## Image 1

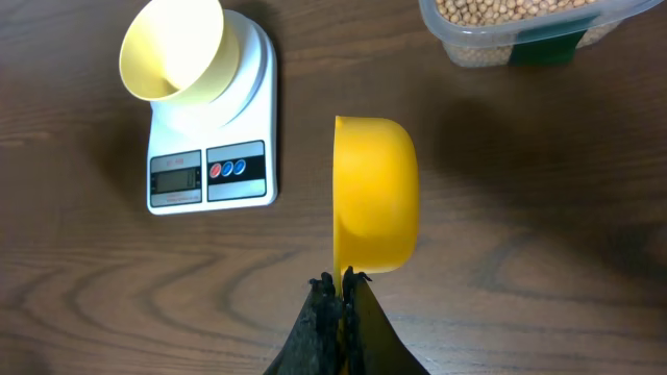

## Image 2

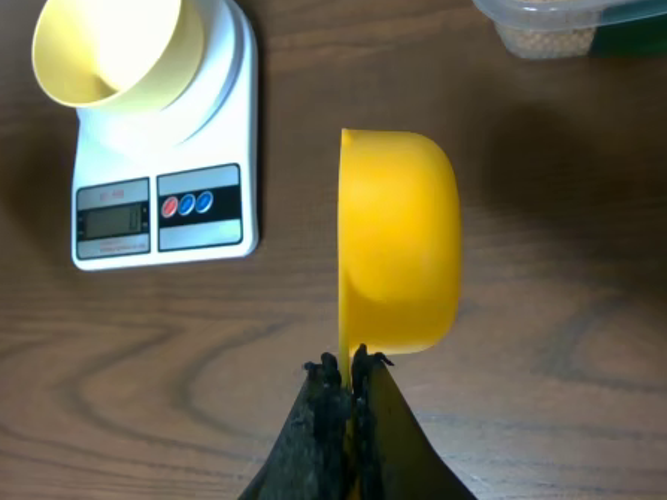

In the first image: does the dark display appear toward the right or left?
Left
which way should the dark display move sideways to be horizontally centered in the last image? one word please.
Right
